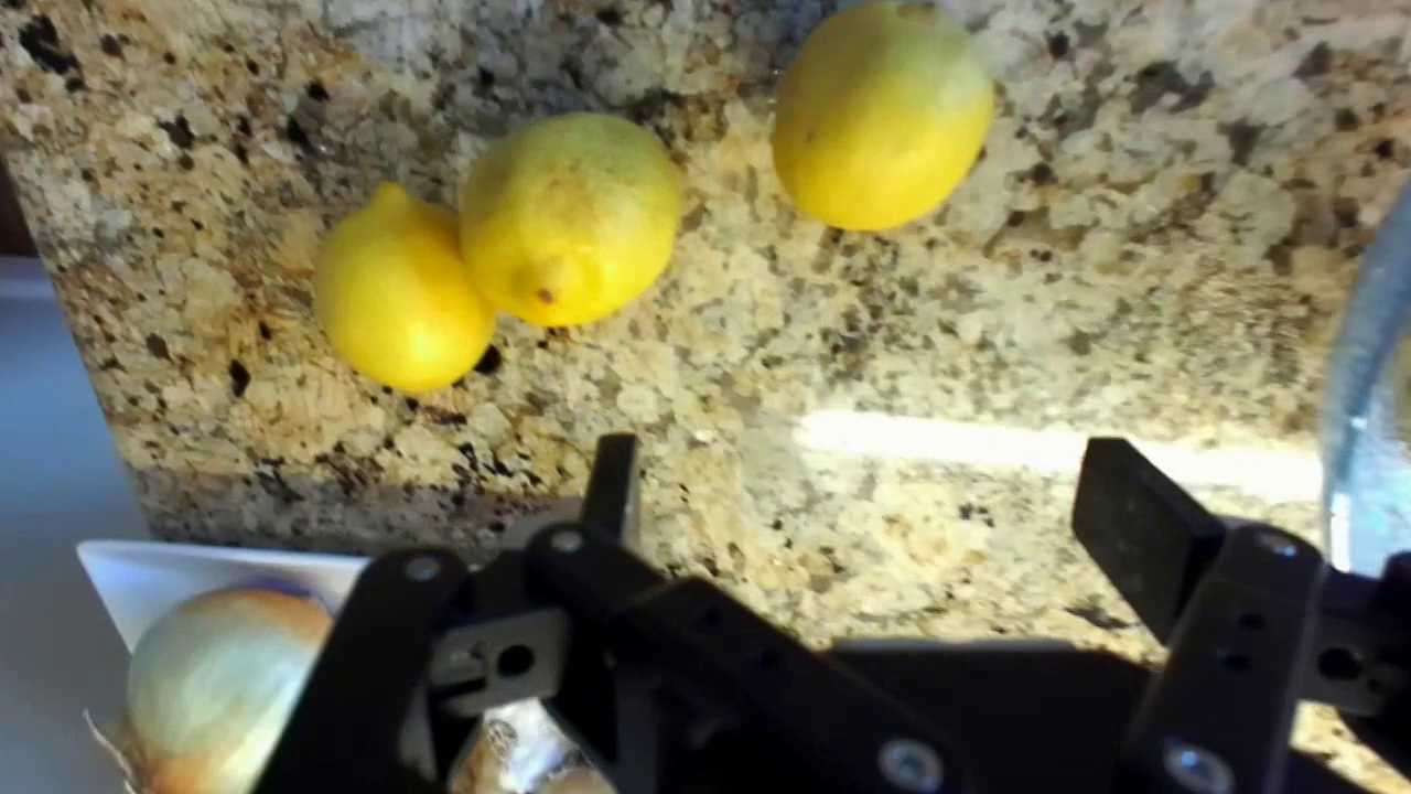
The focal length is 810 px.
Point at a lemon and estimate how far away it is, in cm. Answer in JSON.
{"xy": [884, 117], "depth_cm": 19.9}
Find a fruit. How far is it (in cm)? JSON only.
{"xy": [404, 312], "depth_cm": 25.0}
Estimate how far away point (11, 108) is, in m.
0.295
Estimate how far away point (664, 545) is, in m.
0.352
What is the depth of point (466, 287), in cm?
25.5
